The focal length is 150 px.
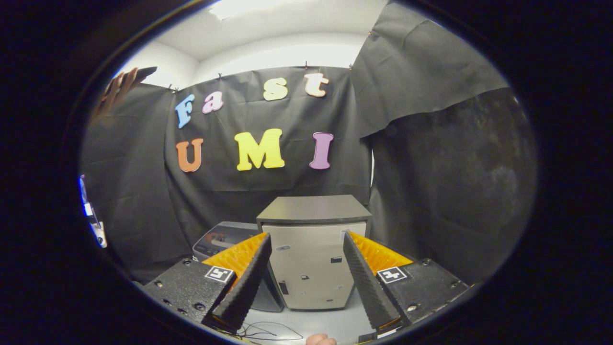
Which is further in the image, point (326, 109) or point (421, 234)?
point (326, 109)

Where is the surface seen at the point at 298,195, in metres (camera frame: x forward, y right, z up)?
(1.063, -0.090, -0.167)

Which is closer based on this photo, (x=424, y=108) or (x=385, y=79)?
(x=424, y=108)

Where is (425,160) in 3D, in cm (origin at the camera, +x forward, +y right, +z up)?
(48.8, 45.4, 6.4)

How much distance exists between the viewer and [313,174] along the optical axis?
1.046 meters

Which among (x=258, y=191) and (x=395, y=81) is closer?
(x=395, y=81)

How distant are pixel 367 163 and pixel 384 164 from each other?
14.4 centimetres

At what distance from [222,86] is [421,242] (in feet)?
6.050

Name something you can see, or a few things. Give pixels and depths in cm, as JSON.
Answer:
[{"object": "rounded control panel", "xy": [222, 237], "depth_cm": 71.3}]

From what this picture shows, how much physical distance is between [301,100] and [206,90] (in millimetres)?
955

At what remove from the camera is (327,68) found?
93.8 centimetres

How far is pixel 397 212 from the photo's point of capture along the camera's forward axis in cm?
71.4

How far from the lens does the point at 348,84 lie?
3.070 ft

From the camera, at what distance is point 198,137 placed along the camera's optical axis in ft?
3.305

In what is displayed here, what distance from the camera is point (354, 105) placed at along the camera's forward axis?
0.944m

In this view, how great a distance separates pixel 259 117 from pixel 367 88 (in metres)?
0.757

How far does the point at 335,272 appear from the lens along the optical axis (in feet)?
1.526

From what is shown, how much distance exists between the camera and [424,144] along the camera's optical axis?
0.476 meters
